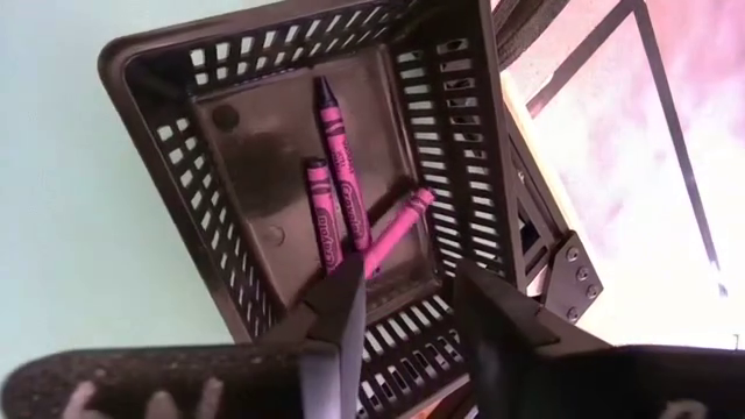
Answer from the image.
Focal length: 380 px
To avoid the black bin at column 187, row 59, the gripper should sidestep right.
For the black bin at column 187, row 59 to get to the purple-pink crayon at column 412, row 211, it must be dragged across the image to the right.
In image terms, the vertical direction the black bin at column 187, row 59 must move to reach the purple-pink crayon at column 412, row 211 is down.
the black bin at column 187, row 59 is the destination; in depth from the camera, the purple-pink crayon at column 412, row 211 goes closer
